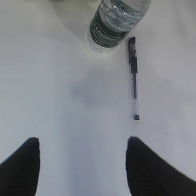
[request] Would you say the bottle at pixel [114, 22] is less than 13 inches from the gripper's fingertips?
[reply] Yes
